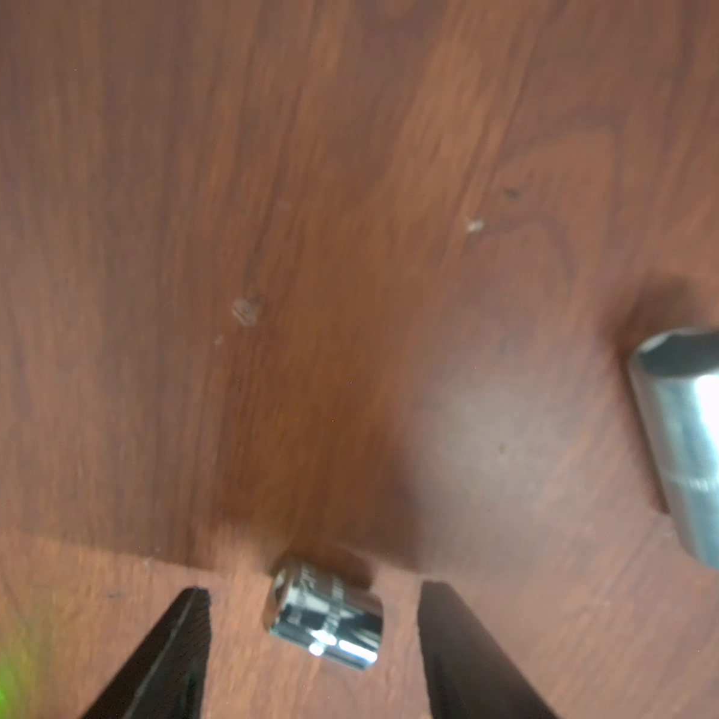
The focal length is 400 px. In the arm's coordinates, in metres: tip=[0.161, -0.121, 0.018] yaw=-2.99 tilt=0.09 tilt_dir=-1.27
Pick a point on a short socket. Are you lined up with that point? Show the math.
Short socket: at (326, 617)
Spot straight below the gripper: (321, 590)
Offset right in the picture ≈ 0.001 m
Offset up in the picture ≈ -0.004 m
Picture right, in the arm's axes = (cos(yaw), sin(yaw)) = (cos(-2.99), sin(-2.99)) = (-0.989, -0.151)
Picture up, in the arm's axes = (-sin(yaw), cos(yaw)) = (0.151, -0.989)
Move = offset right × picture right + offset up × picture up = 0.001 × (-0.989, -0.151) + (-0.004) × (0.151, -0.989) = (-0.002, 0.004) m
New position = tip + move = (0.161, -0.121) + (-0.002, 0.004) = (0.159, -0.117) m
Distance to move = √((-0.002)² + 0.004²) = 0.004 m
Lined up (within 0.02 m)? 0.004 < 0.02, so yes
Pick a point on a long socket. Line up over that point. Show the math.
Long socket: at (705, 447)
Spot straight below the gripper: (321, 590)
Offset right in the picture ≈ 0.071 m
Offset up in the picture ≈ 0.042 m
Picture right, in the arm's axes = (cos(yaw), sin(yaw)) = (cos(-2.99), sin(-2.99)) = (-0.989, -0.151)
Picture up, in the arm's axes = (-sin(yaw), cos(yaw)) = (0.151, -0.989)
Move = offset right × picture right + offset up × picture up = 0.071 × (-0.989, -0.151) + 0.042 × (0.151, -0.989) = (-0.064, -0.052) m
New position = tip + move = (0.161, -0.121) + (-0.064, -0.052) = (0.097, -0.173) m
Distance to move = √((-0.064)² + (-0.052)²) = 0.082 m
Lined up to begin with (within 0.02 m)? 0.082 ≥ 0.02, so no
